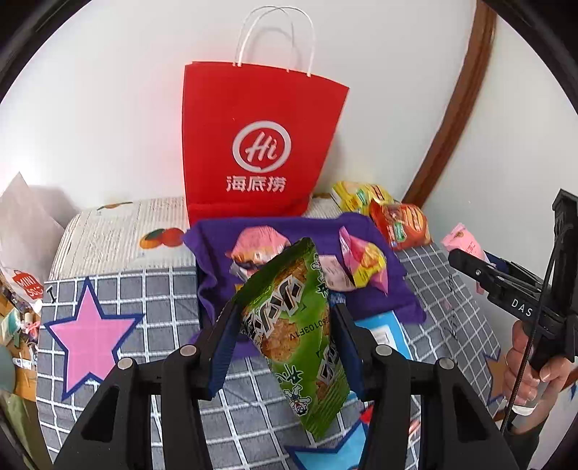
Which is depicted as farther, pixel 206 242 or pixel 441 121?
pixel 441 121

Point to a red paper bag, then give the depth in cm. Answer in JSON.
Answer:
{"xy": [260, 144], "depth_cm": 28.4}

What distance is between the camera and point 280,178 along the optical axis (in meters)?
0.341

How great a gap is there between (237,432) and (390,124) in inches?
26.25

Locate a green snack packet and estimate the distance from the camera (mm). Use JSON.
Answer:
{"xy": [292, 325], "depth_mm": 90}

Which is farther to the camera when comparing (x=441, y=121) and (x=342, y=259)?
(x=441, y=121)

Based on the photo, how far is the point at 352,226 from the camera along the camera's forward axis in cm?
42.1

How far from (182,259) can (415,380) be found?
33.2 cm

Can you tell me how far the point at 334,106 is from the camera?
26.4 centimetres

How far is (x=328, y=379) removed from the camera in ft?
0.294

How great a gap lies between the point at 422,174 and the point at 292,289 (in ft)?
2.404

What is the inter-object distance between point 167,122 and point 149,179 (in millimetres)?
125

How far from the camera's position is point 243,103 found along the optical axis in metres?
0.230

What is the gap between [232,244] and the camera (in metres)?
0.345

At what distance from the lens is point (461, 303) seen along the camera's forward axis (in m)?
0.385

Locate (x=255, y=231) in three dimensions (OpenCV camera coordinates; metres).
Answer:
(-0.042, -0.029, 0.319)

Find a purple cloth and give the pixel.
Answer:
(213, 289)

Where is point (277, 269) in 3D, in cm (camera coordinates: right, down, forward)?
(-0.3, 0.9, 10.1)

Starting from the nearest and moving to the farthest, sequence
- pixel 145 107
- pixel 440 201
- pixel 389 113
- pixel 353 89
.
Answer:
pixel 145 107, pixel 353 89, pixel 389 113, pixel 440 201

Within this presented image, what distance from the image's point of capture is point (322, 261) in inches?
13.99
